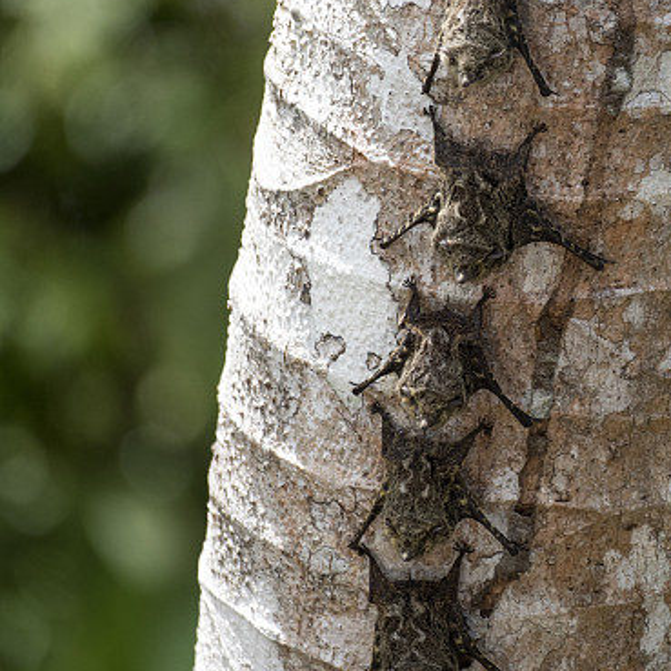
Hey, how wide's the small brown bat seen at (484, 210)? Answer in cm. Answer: About 5.3 centimeters
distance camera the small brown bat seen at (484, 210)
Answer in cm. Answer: About 60.2 centimeters
